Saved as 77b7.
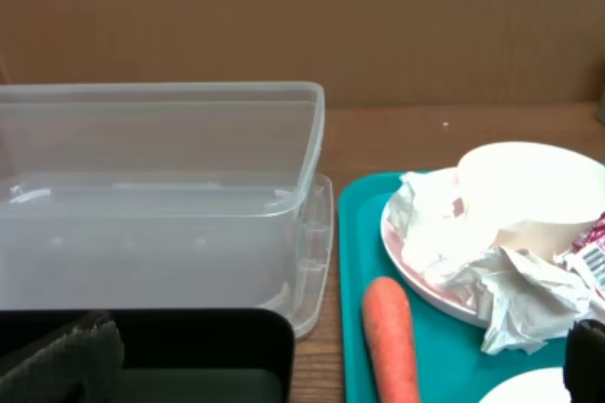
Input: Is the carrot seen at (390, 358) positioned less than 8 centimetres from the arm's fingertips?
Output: no
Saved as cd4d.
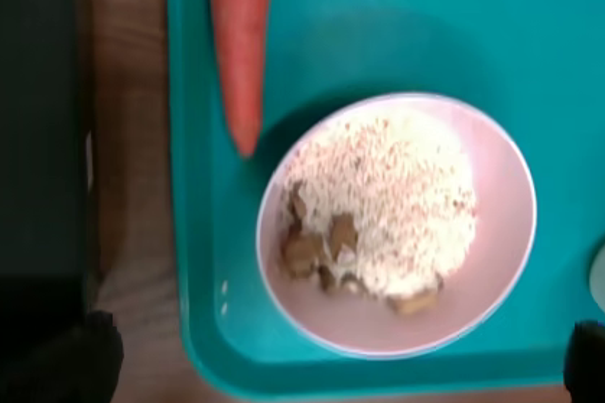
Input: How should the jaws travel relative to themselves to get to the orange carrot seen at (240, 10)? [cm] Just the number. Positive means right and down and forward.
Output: -4.1, -4.8, 12.2
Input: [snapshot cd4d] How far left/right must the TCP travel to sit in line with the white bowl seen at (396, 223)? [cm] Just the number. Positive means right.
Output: 2.5
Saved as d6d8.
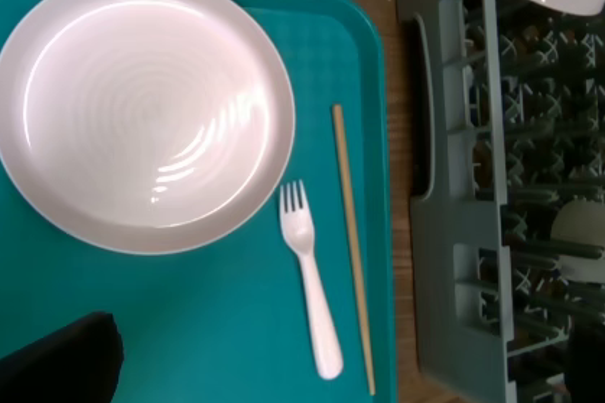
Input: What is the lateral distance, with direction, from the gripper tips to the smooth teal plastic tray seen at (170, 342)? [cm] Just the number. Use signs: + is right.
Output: -12.1
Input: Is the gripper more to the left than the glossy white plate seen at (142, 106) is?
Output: no
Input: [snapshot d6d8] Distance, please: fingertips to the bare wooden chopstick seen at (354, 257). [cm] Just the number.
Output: 28.8
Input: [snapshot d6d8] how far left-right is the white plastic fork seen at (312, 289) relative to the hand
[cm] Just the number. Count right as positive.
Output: -2.5
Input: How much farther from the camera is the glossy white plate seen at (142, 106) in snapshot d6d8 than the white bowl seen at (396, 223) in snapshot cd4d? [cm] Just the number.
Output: 9.7
